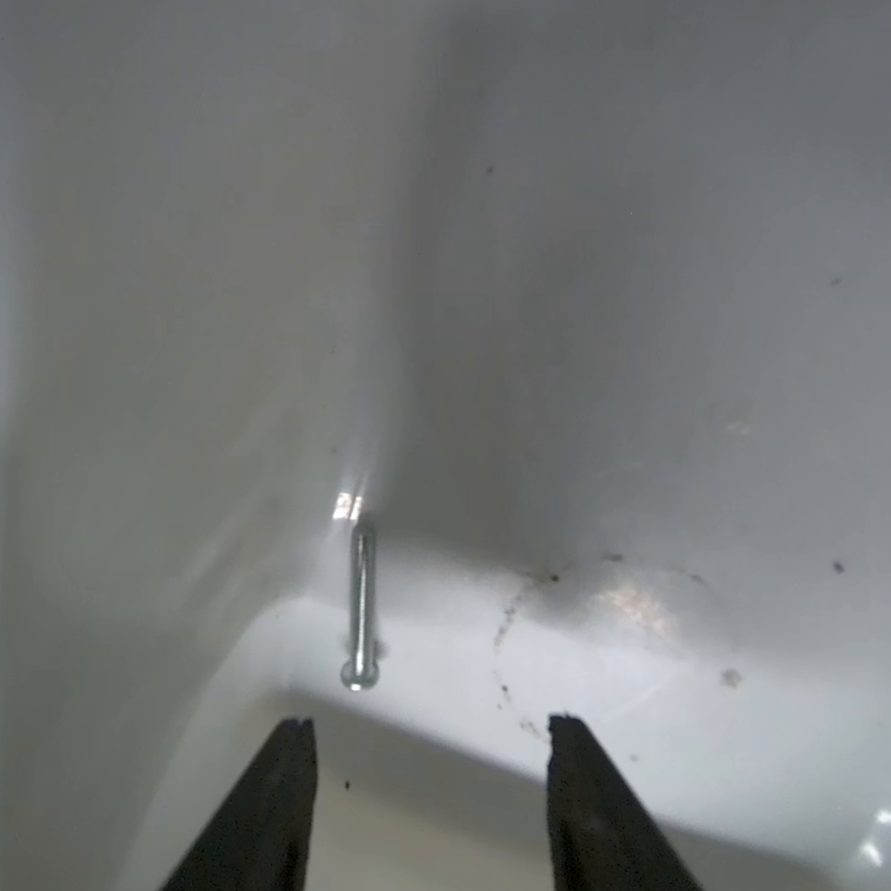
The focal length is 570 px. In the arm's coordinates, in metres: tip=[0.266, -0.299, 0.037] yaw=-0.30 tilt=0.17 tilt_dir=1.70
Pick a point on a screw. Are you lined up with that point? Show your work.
Screw: pixel (360, 672)
Spot straight below the gripper: (454, 645)
Offset right in the picture ~ -0.020 m
Offset up in the picture ~ -0.008 m
Picture right, in the arm's axes = (cos(yaw), sin(yaw)) = (cos(-0.30), sin(-0.30)) = (0.955, -0.296)
Picture up, in the arm's axes = (-sin(yaw), cos(yaw)) = (0.296, 0.955)
Move = offset right * picture right + offset up * picture up = -0.020 * (0.955, -0.296) + (-0.008) * (0.296, 0.955) = (-0.021, -0.002) m
New position = tip + move = (0.266, -0.299) + (-0.021, -0.002) = (0.245, -0.301) m
Distance to move = sqrt((-0.021)**2 + (-0.002)**2) = 0.021 m
Lined up (within 0.02 m)? 0.021 >= 0.02, so no
